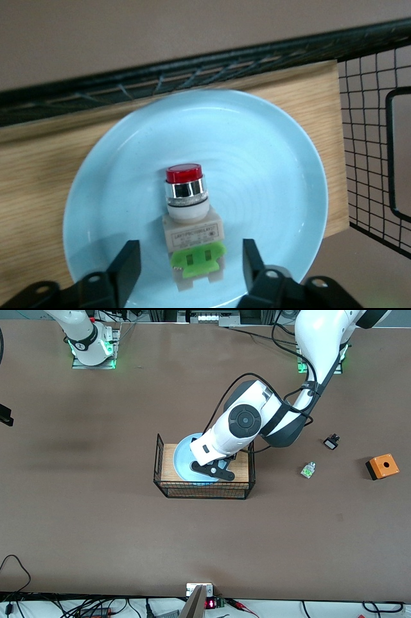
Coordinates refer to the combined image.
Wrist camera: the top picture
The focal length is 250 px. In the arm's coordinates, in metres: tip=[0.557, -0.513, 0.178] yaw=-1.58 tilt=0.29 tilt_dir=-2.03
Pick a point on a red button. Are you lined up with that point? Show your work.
Red button: pixel (190, 221)
Spot straight below the gripper: (189, 244)
Error right in the picture ≈ 0.003 m
Error up in the picture ≈ 0.014 m
Picture right, in the arm's axes = (cos(yaw), sin(yaw)) = (cos(-1.58), sin(-1.58)) = (-0.009, -1.000)
Picture up, in the arm's axes = (-sin(yaw), cos(yaw)) = (1.000, -0.009)
Move = error right × picture right + error up × picture up = 0.003 × (-0.009, -1.000) + 0.014 × (1.000, -0.009) = (0.014, -0.003) m
New position = tip + move = (0.557, -0.513) + (0.014, -0.003) = (0.571, -0.516) m
Distance to move = √(0.014² + (-0.003)²) = 0.014 m
Lined up (within 0.02 m)? 0.014 < 0.02, so yes
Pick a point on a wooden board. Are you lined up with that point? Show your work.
Wooden board: pixel (38, 173)
Spot straight below the gripper: (189, 244)
Error right in the picture ≈ -0.104 m
Error up in the picture ≈ 0.045 m
Picture right, in the arm's axes = (cos(yaw), sin(yaw)) = (cos(-1.58), sin(-1.58)) = (-0.009, -1.000)
Picture up, in the arm's axes = (-sin(yaw), cos(yaw)) = (1.000, -0.009)
Move = error right × picture right + error up × picture up = -0.104 × (-0.009, -1.000) + 0.045 × (1.000, -0.009) = (0.046, 0.104) m
New position = tip + move = (0.557, -0.513) + (0.046, 0.104) = (0.603, -0.409) m
Distance to move = √(0.046² + 0.104²) = 0.114 m
Lined up (within 0.02 m)? 0.114 ≥ 0.02, so no
